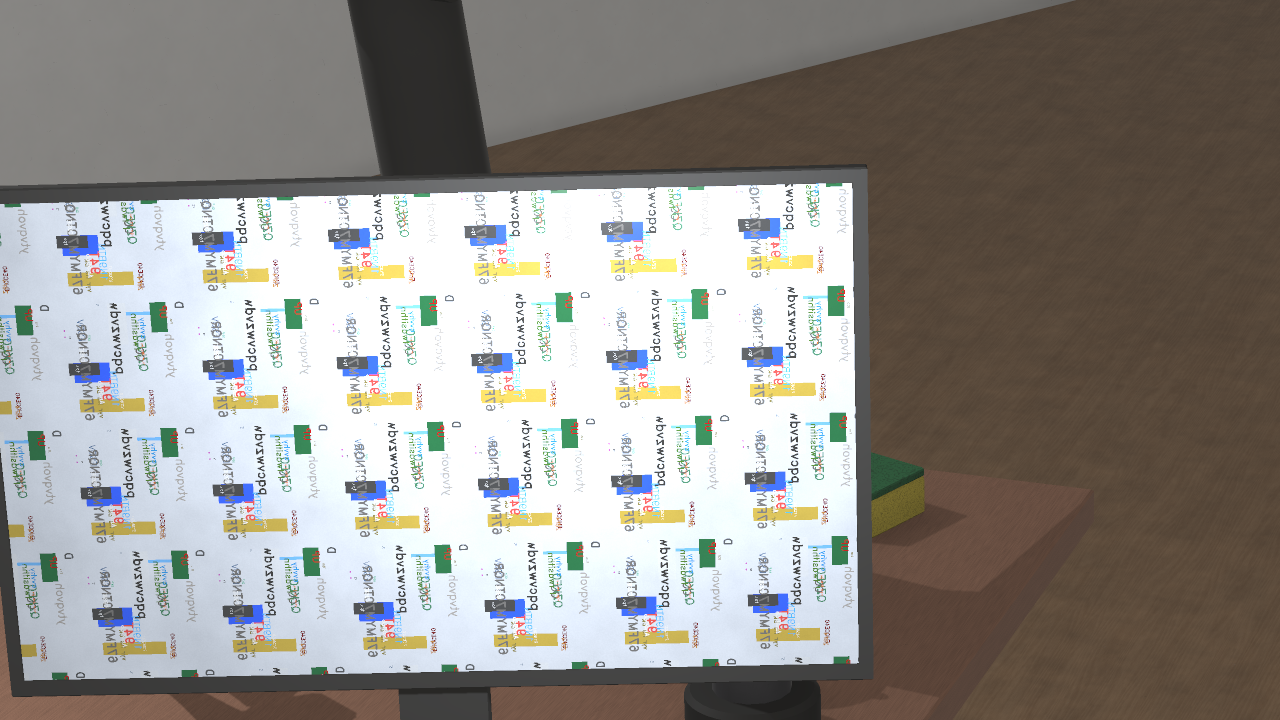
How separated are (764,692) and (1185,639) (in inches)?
77.48

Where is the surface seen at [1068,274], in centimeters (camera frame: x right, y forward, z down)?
(65.8, 553.5, -13.1)

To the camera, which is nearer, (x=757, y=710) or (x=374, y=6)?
(x=757, y=710)

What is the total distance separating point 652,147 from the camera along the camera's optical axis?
621.7 centimetres

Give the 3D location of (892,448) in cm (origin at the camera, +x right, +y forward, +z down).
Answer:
(34.3, 490.2, 12.0)

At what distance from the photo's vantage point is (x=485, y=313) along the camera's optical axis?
2133 millimetres

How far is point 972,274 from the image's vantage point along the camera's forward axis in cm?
555.0

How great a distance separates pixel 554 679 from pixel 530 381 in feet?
0.646

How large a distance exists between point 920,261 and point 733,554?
3.462m

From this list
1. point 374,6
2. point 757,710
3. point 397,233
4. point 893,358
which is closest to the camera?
point 397,233

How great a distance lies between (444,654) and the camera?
7.260 ft

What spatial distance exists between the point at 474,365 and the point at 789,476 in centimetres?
20.1

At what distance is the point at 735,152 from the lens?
6.174 metres

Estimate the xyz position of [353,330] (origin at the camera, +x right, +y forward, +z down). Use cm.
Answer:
(-17.0, 213.9, -1.7)

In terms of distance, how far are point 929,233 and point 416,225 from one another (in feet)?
12.056

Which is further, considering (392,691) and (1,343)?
(392,691)

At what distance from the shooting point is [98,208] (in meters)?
2.115

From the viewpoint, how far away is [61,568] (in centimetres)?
219.8

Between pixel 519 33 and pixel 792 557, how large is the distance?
411.1 centimetres

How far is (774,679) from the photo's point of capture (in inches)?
87.17

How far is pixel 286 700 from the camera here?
253.9 cm

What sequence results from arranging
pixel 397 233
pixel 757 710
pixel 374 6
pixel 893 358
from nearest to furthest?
pixel 397 233
pixel 757 710
pixel 374 6
pixel 893 358

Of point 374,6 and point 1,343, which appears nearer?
point 1,343
